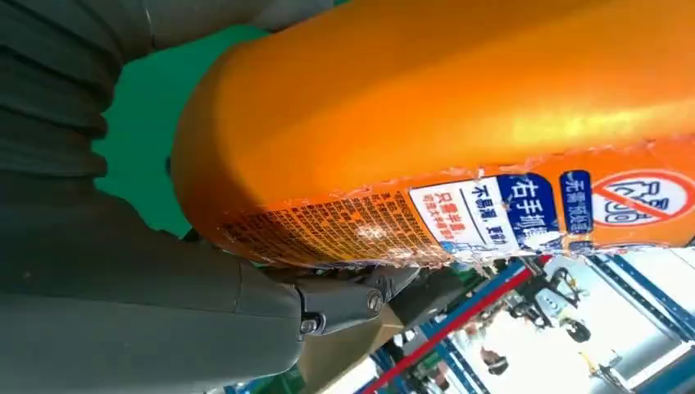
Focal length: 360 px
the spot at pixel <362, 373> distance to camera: 53.8 centimeters
